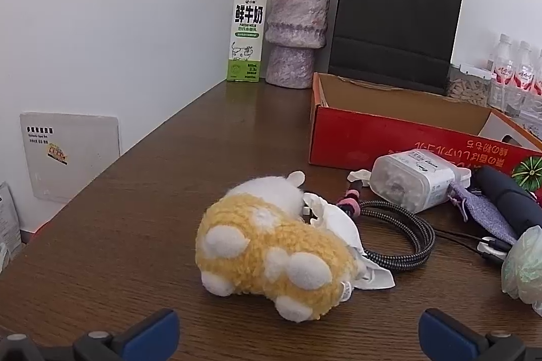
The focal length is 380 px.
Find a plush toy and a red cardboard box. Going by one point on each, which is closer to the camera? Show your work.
Plush toy: at (256, 244), depth ≈ 21.2 cm
Red cardboard box: at (359, 122), depth ≈ 40.0 cm
Compare the depths: 21.2 < 40.0
Closer to the camera: plush toy
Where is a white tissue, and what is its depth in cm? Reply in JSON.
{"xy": [539, 269], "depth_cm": 23.2}
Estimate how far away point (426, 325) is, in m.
0.13
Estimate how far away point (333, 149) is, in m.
0.42
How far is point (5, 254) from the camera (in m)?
0.78
